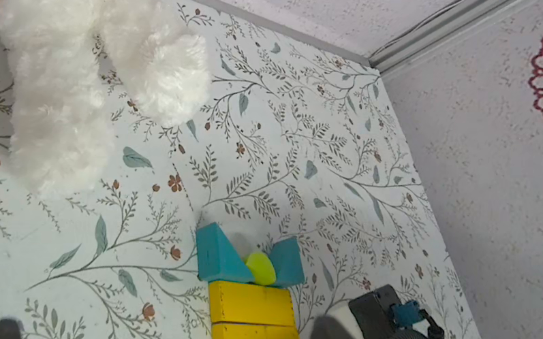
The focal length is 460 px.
range to the lime cylinder located at column 260, row 268 ... 43.9 centimetres
range to the surface at column 351, row 215 ... 60.7 centimetres
range to the surface at column 500, row 229 ... 78.8 centimetres
range to the surface at column 355, row 105 ... 71.4 centimetres
range to the surface at column 319, row 120 ... 63.1 centimetres
